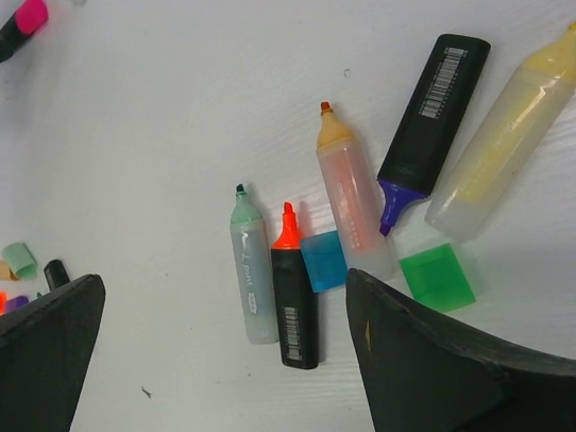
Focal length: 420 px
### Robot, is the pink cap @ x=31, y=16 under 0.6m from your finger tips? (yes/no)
yes

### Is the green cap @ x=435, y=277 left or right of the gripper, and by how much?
right: 0.101m

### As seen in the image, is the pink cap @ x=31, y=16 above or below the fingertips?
above

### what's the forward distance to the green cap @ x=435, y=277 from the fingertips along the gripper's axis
roughly 0.030m

